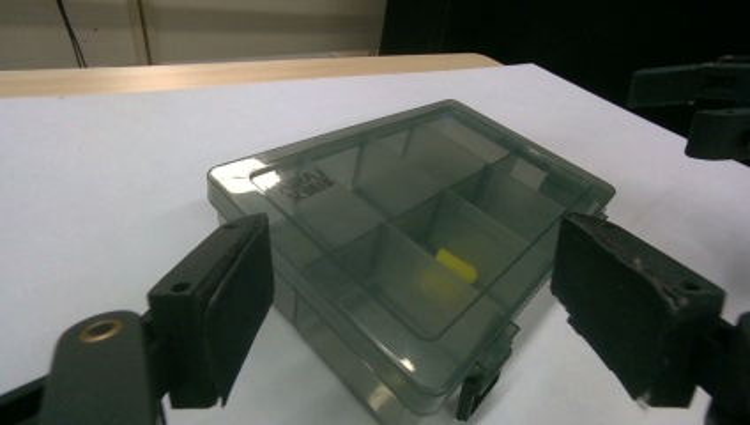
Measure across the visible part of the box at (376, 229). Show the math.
True size ≈ 13.5 cm
Opposite edges: (258, 154), (514, 316)
Apparent size = √((514 − 258)² + (316 − 154)²) = 303 px
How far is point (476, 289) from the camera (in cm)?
15.0
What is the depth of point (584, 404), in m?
0.171
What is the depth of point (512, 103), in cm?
44.8
